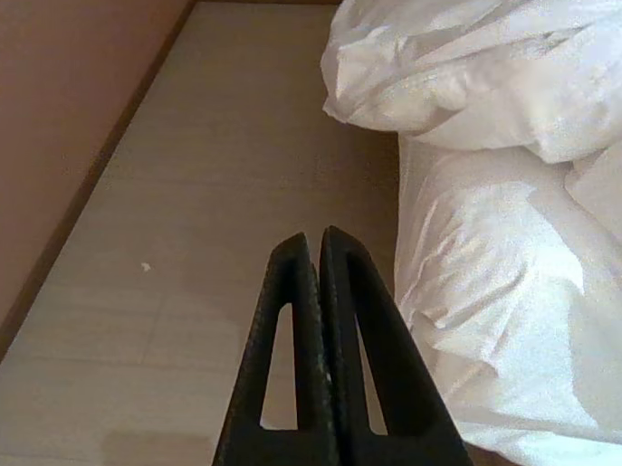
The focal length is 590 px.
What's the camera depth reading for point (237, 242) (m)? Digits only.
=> 1.27
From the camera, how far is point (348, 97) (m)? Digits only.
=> 0.67
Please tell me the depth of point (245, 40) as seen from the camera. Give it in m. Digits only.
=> 2.06
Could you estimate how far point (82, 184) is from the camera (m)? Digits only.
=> 1.36
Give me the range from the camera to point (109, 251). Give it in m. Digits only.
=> 1.24
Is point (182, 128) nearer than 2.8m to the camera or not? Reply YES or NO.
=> YES
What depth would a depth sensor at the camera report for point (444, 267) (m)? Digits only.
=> 0.49
